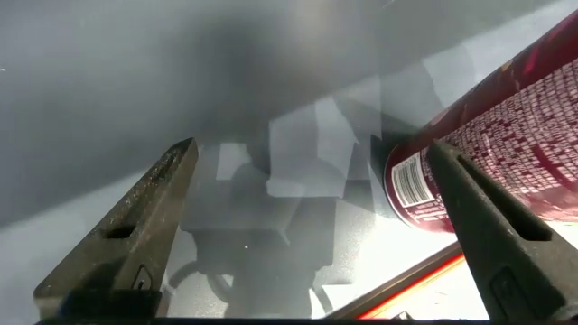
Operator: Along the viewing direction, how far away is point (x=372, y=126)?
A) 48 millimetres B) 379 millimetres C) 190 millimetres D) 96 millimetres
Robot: C) 190 millimetres
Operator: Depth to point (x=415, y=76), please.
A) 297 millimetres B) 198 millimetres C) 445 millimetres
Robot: B) 198 millimetres
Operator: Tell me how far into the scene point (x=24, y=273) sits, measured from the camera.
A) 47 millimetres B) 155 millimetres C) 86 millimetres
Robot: B) 155 millimetres
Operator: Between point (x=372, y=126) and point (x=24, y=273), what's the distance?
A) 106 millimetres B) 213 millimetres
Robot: B) 213 millimetres
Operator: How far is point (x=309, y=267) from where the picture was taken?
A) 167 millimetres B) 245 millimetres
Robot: A) 167 millimetres
